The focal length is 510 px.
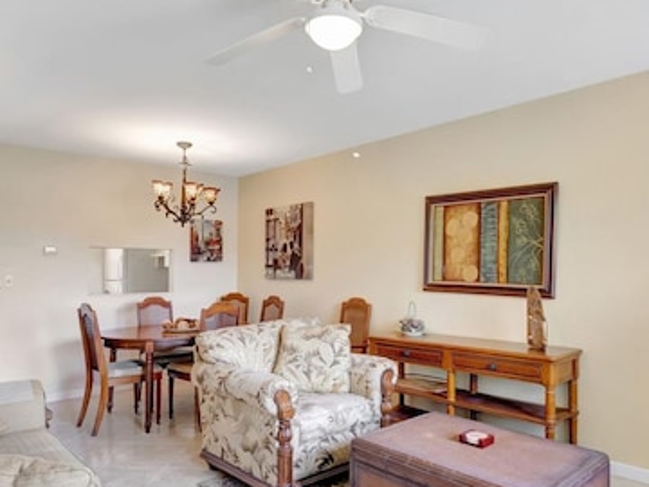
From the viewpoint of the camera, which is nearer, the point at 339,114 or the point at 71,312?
the point at 339,114

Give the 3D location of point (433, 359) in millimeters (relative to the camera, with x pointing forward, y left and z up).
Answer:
(3553, -787, -843)

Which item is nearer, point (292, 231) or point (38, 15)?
point (38, 15)

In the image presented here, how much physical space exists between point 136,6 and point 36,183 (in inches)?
129

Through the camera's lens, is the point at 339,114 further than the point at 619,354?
Yes

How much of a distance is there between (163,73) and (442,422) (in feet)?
8.53

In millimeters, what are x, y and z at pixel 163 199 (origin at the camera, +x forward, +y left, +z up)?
(4398, 1350, 352)

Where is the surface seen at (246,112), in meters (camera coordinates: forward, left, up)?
(3.95, 0.58, 0.96)

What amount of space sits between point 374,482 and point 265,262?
154 inches

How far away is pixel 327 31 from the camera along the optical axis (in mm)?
2090

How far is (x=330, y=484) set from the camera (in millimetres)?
2897

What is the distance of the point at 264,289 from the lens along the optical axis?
598 cm

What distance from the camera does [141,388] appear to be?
4704 millimetres

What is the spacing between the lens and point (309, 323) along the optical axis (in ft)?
11.7

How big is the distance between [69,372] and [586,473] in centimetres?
483

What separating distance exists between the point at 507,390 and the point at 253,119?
2.84m

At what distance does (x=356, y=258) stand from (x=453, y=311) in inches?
47.6

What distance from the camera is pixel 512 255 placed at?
3.63m

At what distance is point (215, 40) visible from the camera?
2.79m

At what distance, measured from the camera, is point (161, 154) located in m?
5.29

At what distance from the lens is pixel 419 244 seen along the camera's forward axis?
4.28 m

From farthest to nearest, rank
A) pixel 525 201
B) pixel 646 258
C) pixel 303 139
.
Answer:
pixel 303 139
pixel 525 201
pixel 646 258

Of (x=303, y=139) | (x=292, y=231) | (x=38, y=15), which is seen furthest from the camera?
(x=292, y=231)
